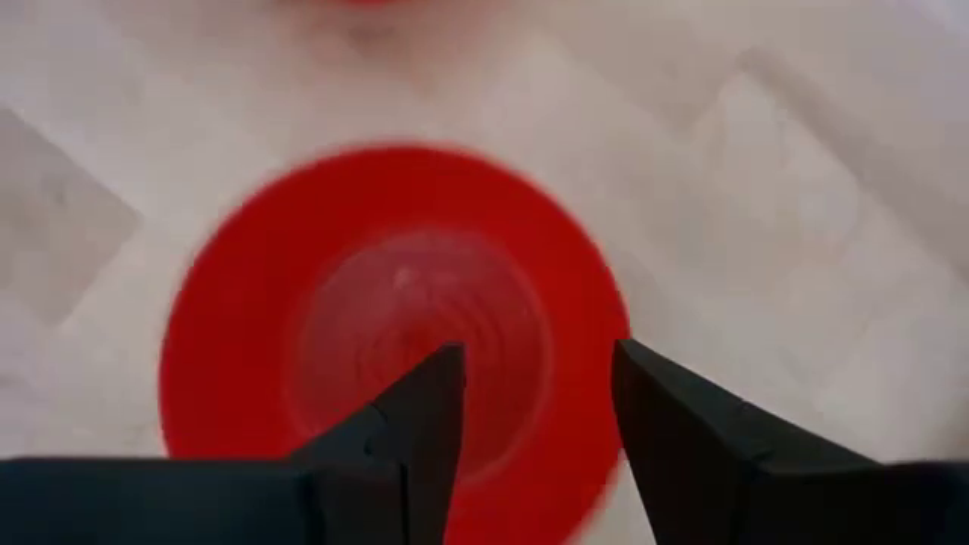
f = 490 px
left or right of the jaws: the red bowl at pixel (303, 303)
Format: JSON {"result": "left"}
For this image, determine the depth of the red bowl at pixel (303, 303). Report lengths in millimeters. Roughly is fine. Format: JSON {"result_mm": 162}
